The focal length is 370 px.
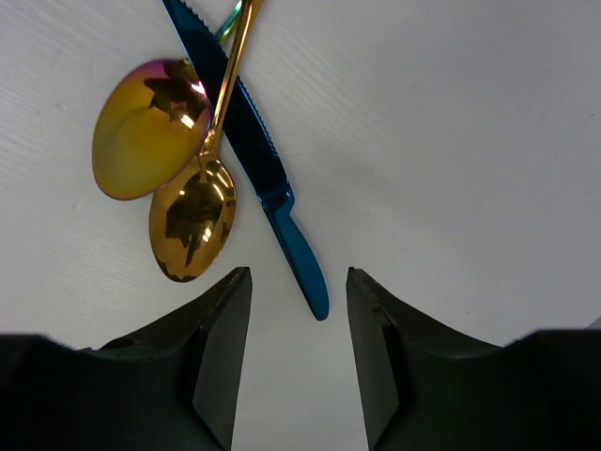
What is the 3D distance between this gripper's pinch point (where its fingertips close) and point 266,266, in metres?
0.087

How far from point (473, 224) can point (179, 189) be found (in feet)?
0.654

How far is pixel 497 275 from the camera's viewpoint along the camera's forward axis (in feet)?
0.971

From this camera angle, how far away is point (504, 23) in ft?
0.621

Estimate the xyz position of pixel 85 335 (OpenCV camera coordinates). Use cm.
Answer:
(-13.1, 6.9, 22.7)

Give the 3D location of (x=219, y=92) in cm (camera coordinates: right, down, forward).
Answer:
(-3.5, -6.0, 16.7)

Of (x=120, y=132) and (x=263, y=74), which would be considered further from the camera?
(x=263, y=74)

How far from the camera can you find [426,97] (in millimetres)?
200

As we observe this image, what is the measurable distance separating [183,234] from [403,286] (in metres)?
0.168

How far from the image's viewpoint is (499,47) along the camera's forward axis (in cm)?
19.5

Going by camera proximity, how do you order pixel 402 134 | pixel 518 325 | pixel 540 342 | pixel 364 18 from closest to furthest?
pixel 540 342, pixel 364 18, pixel 402 134, pixel 518 325

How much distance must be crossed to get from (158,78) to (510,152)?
211 millimetres

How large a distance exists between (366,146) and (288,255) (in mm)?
80

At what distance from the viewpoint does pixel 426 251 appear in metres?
0.262

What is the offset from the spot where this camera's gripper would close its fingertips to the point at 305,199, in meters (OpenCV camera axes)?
(0.005, -0.035, 0.066)

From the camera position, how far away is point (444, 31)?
0.603 ft

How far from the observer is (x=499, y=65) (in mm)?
201

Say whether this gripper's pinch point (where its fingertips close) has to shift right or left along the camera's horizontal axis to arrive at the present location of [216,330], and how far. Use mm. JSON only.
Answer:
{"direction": "left", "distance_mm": 20}

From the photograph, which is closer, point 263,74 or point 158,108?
point 158,108

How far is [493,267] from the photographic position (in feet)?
0.949

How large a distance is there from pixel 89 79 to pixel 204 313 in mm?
124

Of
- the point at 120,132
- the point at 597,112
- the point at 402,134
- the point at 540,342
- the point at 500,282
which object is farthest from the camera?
the point at 500,282

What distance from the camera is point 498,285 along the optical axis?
0.995 feet

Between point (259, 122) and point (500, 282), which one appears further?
point (500, 282)

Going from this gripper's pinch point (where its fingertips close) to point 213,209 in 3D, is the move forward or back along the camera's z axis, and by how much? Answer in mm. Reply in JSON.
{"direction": "forward", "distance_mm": 36}

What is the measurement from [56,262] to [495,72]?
0.856 ft

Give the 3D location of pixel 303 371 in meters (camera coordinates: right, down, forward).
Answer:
(0.005, 0.119, 0.299)
